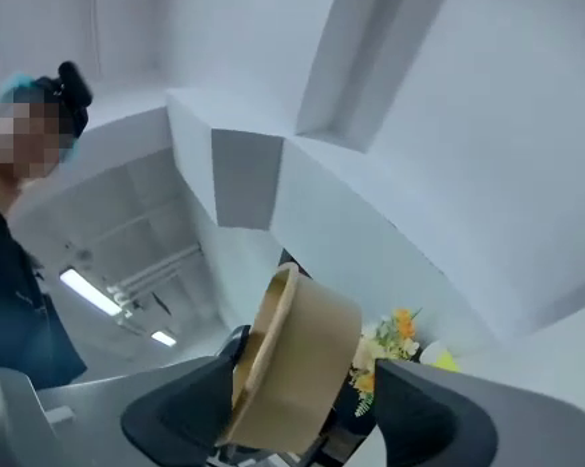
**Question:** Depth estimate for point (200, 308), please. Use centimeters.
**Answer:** 431.3 centimeters

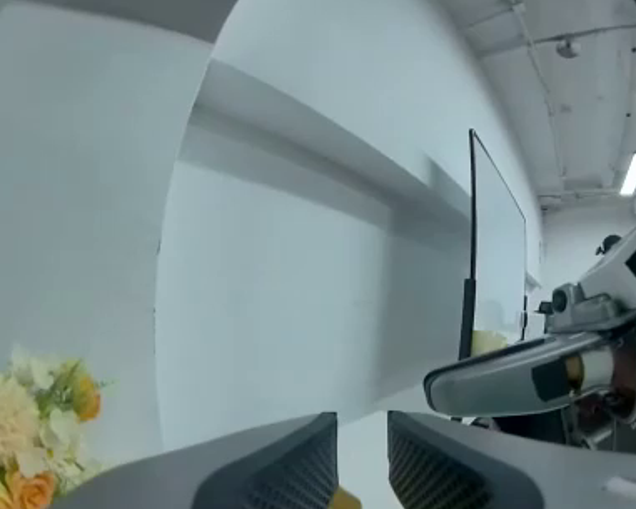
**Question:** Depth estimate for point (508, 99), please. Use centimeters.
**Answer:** 191.8 centimeters

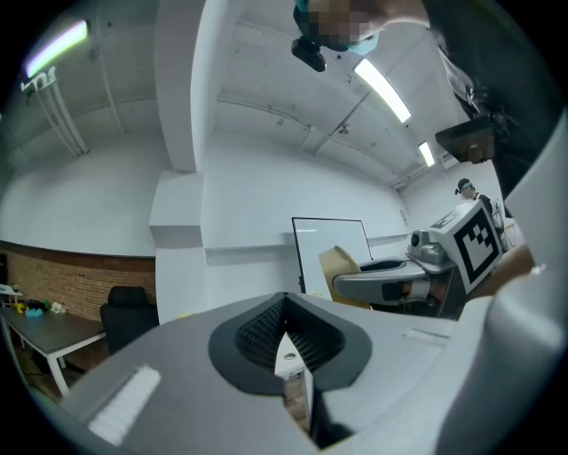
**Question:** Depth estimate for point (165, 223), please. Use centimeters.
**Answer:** 82.1 centimeters

